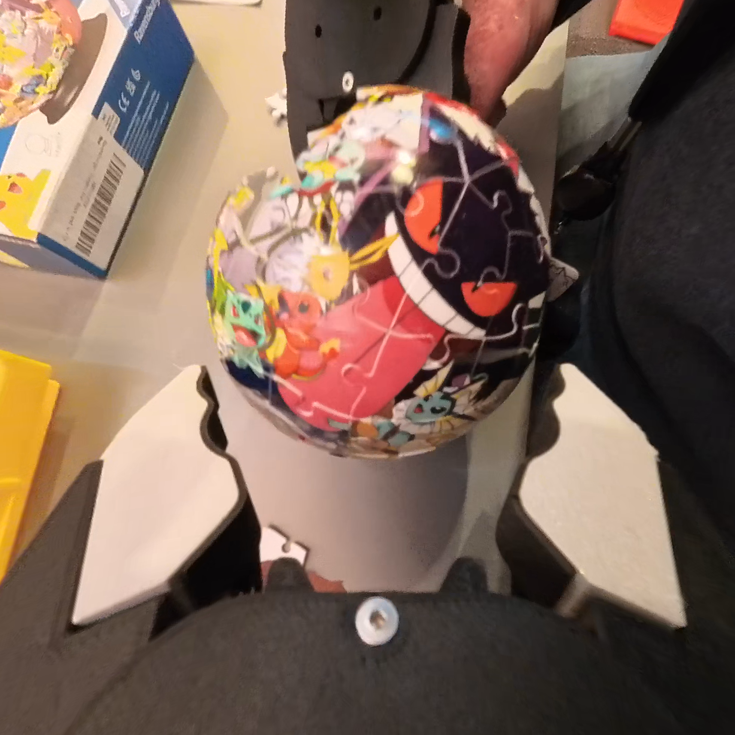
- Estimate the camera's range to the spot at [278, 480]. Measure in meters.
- I'd estimate 0.202 m.
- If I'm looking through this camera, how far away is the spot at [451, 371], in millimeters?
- It's roughly 89 mm from the lens.
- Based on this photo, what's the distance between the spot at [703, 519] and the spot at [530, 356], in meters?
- 0.056 m
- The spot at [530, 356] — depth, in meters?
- 0.106 m.
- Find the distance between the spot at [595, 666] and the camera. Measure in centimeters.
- Approximately 4.2 cm.
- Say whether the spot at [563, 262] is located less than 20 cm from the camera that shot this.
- nope
